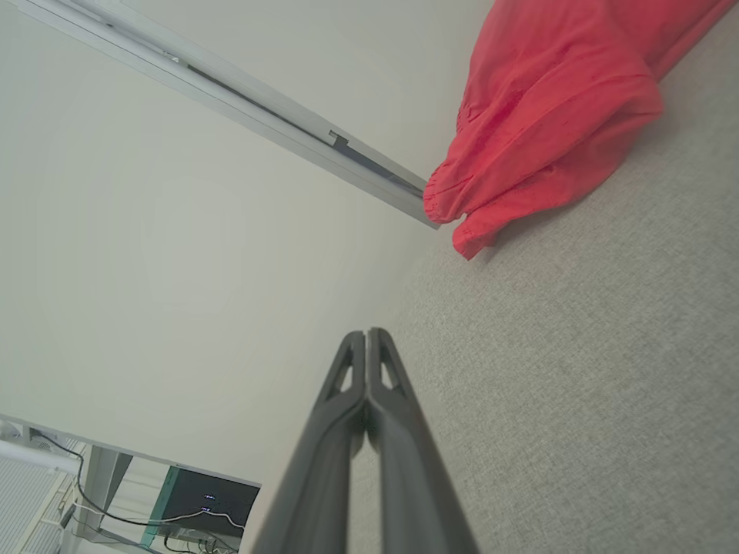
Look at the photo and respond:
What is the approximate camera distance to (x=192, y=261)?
2.429ft

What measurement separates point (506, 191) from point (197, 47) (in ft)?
1.892

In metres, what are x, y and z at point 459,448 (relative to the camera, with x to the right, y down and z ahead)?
(0.054, 0.104, 0.229)

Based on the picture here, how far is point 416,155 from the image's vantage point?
0.672 m

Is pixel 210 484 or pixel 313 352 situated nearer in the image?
pixel 313 352

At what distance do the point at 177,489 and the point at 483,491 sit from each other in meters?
1.487

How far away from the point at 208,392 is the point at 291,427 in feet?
0.735

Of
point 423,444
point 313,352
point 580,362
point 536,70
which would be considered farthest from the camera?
point 313,352

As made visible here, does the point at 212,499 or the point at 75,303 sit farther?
the point at 212,499

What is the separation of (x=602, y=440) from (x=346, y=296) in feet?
2.180

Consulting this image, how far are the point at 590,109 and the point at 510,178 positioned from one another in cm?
5.8

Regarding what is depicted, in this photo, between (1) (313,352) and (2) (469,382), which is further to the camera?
(1) (313,352)

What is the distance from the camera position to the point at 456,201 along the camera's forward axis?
0.278 m

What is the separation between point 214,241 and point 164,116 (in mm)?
232

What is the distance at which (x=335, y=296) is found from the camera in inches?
31.62

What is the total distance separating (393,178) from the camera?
0.690 metres

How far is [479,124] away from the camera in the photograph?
0.254 meters

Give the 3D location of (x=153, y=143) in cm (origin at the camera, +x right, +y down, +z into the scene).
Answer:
(-37.1, -23.0, 63.5)

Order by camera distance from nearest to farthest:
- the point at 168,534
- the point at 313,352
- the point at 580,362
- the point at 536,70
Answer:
the point at 580,362, the point at 536,70, the point at 313,352, the point at 168,534

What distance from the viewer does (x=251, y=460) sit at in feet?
3.363

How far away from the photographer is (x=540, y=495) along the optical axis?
172mm

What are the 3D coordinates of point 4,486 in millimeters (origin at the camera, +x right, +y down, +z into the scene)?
(-1691, 974, 1641)

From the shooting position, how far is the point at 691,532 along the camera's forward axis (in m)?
0.121
